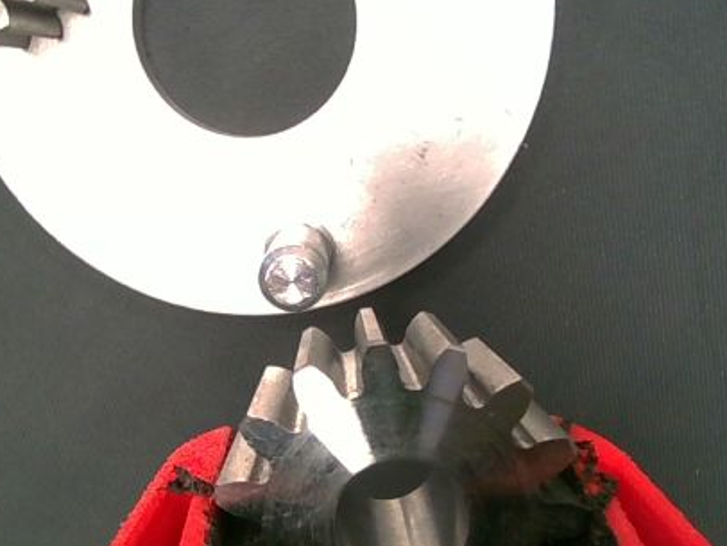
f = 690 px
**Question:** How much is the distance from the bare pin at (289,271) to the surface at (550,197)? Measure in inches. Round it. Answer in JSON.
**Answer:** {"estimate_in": 3}

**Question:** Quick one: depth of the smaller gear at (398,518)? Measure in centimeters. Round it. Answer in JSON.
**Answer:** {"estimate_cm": 8}

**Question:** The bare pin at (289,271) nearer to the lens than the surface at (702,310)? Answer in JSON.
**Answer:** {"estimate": true}

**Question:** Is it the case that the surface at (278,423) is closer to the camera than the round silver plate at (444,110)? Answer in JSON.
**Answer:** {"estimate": true}

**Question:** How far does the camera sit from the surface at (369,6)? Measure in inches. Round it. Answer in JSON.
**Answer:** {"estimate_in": 6}

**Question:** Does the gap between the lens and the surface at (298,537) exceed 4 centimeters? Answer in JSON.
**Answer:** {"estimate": true}

